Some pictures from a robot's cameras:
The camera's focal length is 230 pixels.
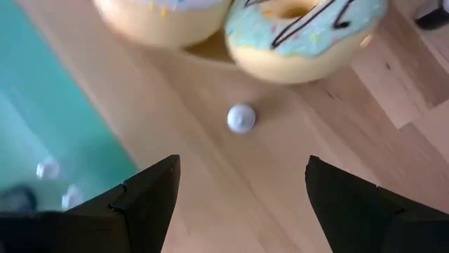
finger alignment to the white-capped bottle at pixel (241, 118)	left 0.1 cm, up 1.5 cm
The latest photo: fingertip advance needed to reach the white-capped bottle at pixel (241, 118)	3.2 cm
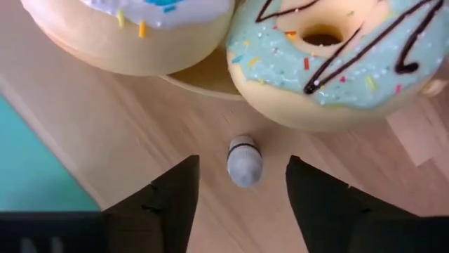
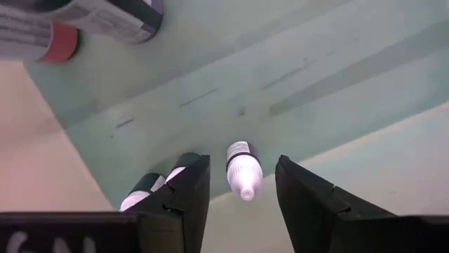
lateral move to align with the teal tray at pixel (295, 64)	right 3.0 cm
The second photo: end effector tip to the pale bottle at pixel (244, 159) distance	0.6 cm
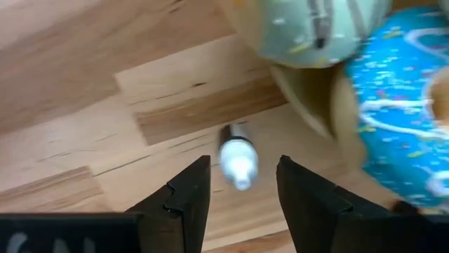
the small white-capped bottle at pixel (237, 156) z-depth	10.5 cm
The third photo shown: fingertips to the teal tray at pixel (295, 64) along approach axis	4.0 cm
